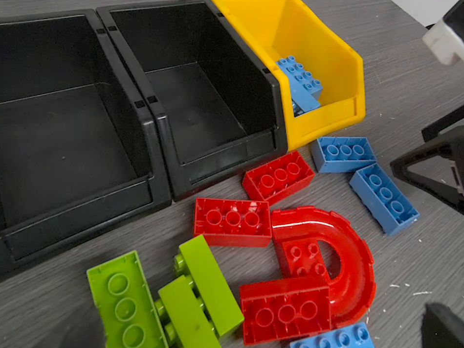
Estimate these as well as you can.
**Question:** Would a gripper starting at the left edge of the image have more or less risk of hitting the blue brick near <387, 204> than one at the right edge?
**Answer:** less

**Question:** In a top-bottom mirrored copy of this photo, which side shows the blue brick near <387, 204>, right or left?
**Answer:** right

